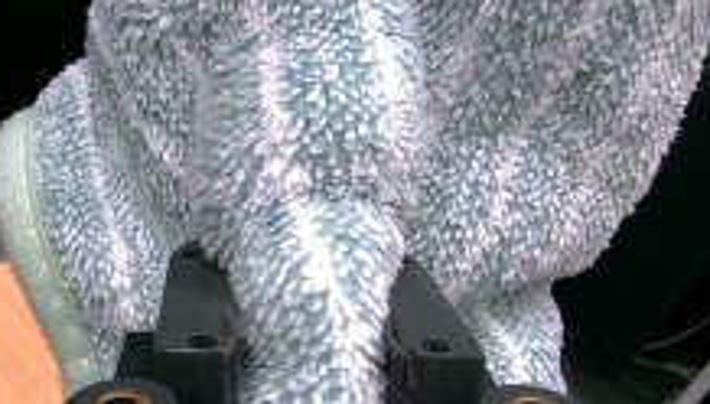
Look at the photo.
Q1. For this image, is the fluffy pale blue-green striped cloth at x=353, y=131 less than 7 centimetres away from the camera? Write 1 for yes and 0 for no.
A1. 0

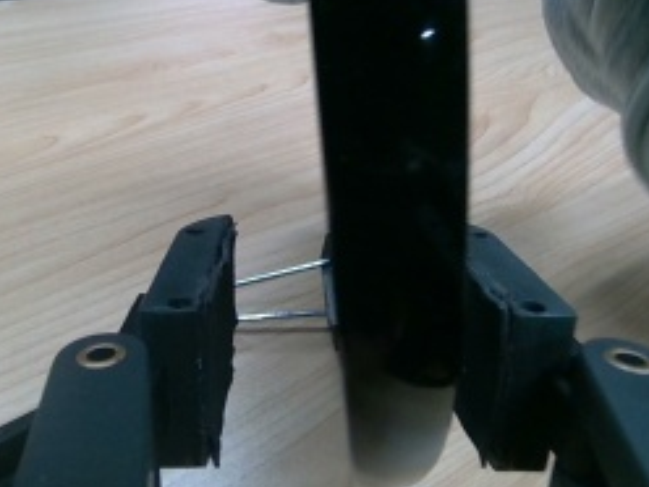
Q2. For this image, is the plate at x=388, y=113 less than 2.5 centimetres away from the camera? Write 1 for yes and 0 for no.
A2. 0

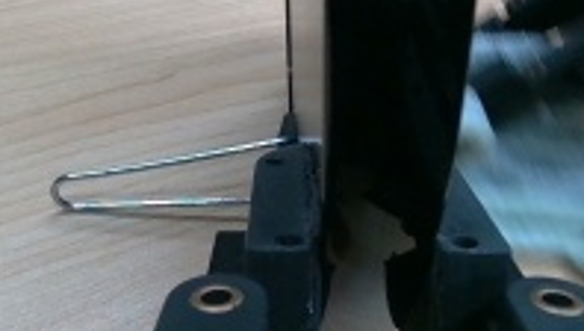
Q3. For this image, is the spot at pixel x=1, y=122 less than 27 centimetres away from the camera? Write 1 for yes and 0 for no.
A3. 1

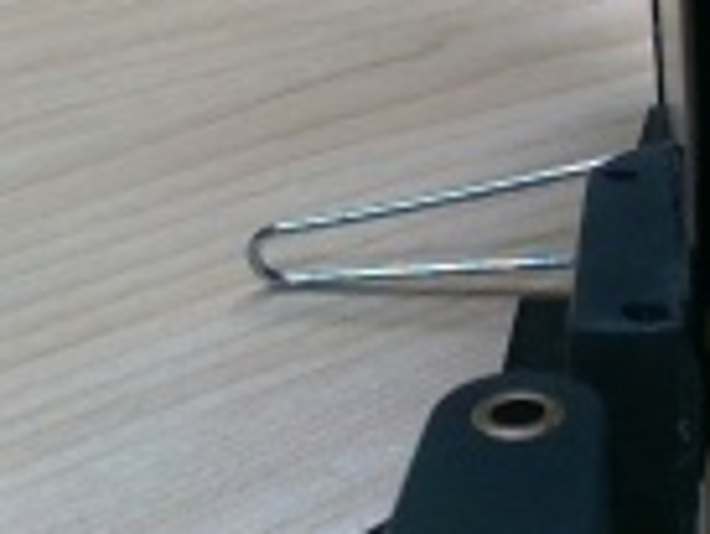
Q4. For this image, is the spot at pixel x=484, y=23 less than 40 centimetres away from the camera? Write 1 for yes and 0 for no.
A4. 1

